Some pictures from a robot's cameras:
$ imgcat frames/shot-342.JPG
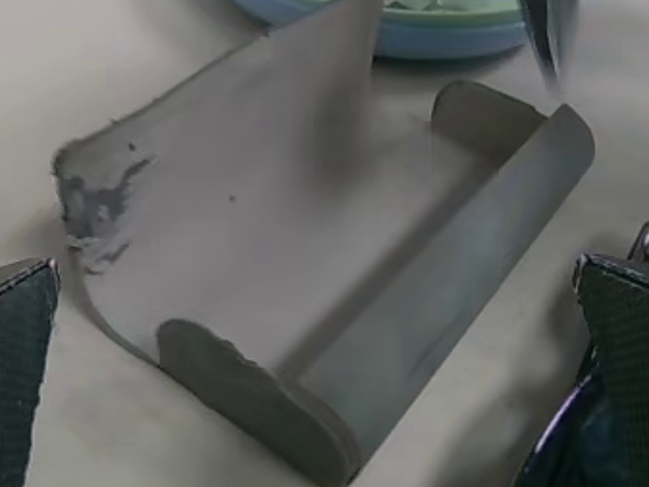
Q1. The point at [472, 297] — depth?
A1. About 215 millimetres

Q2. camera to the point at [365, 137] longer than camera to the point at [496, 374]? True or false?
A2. True

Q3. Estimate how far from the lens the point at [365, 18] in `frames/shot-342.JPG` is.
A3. About 256 millimetres

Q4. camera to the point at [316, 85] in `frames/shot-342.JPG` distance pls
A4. About 248 millimetres

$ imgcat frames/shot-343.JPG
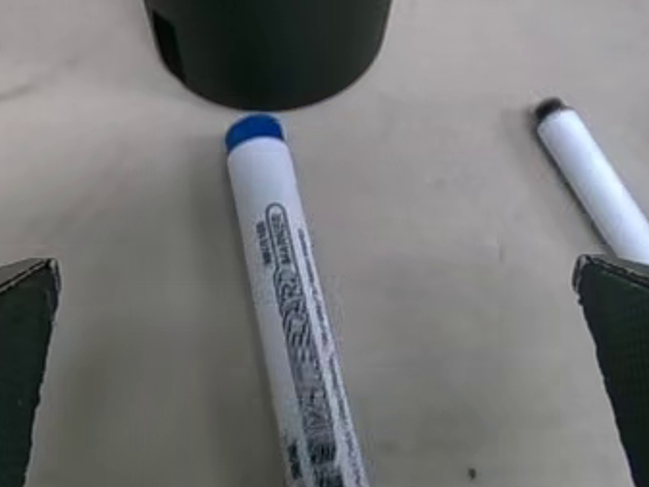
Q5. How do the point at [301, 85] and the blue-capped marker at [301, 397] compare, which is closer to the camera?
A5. The blue-capped marker at [301, 397]

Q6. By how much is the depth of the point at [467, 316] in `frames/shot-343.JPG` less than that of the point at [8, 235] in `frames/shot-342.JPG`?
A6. 86 millimetres

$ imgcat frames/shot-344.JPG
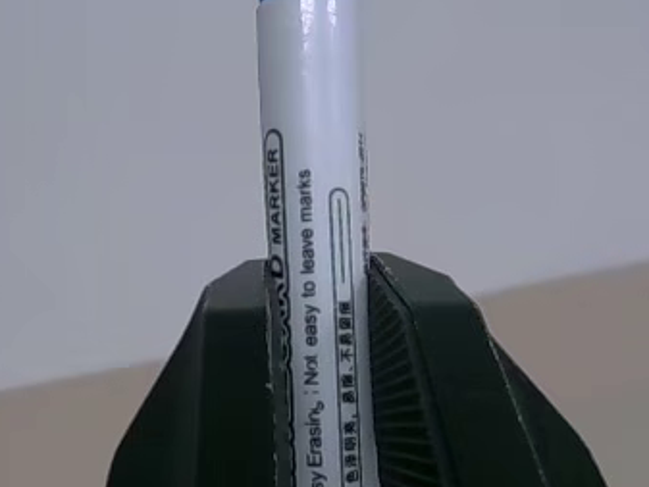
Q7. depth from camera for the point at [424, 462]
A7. About 66 millimetres

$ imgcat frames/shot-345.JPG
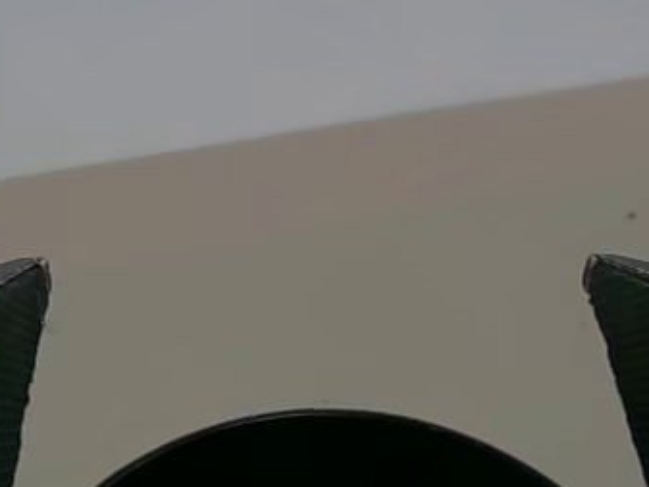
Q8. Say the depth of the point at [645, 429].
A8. About 93 millimetres

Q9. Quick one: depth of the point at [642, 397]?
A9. About 94 millimetres

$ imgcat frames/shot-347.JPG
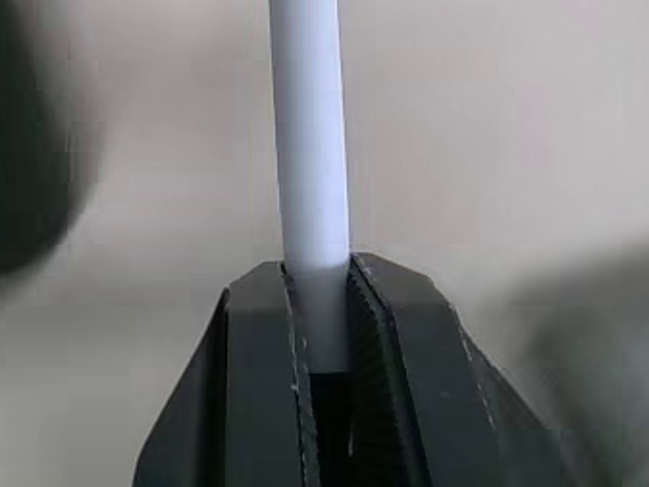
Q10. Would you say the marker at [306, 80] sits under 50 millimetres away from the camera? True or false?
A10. False

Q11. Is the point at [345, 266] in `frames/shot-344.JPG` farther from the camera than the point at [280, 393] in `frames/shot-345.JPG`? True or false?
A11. False

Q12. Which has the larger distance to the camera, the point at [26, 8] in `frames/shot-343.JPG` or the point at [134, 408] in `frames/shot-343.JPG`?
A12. The point at [26, 8] in `frames/shot-343.JPG`

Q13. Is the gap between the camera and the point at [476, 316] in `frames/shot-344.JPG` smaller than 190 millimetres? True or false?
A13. True

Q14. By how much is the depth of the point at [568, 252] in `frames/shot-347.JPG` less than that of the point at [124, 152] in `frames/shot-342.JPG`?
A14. 42 millimetres

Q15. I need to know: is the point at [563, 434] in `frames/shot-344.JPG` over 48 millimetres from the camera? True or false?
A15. True

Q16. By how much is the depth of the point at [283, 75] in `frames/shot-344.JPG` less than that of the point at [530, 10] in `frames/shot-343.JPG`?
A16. 89 millimetres

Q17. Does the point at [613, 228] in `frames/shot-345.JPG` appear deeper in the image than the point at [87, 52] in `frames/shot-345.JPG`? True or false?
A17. False

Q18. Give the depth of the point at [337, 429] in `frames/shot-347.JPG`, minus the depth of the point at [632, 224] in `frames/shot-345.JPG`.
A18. -373 millimetres

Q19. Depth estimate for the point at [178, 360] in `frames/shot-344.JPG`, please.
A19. About 73 millimetres

